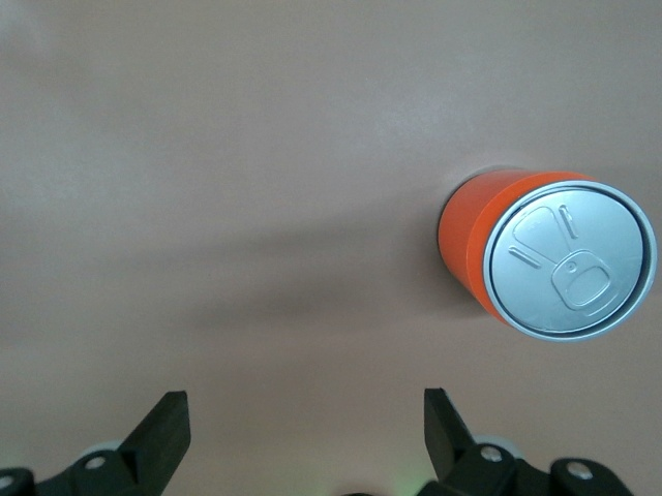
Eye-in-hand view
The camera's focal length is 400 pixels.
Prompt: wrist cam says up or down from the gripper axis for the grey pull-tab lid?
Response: Up.

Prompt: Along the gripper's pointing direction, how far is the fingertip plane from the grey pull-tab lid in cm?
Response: 22.9 cm.

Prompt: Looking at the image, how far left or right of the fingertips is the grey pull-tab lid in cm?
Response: Right by 24.6 cm.

